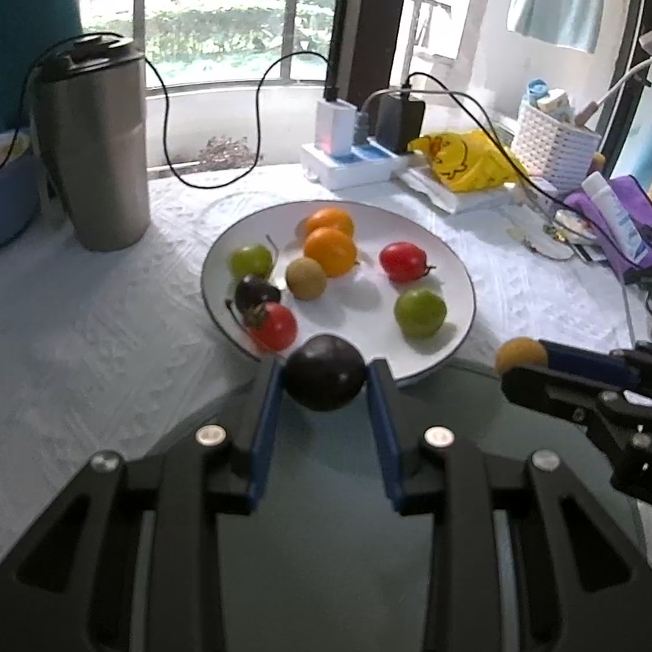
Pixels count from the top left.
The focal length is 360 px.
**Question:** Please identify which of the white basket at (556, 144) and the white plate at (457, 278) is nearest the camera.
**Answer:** white plate

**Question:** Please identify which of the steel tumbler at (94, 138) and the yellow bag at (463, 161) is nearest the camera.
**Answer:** steel tumbler

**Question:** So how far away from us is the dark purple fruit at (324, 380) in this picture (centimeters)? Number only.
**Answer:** 11.2

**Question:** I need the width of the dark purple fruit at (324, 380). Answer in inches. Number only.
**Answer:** 1.1

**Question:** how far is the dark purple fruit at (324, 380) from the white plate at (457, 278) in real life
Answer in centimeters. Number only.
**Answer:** 16.0

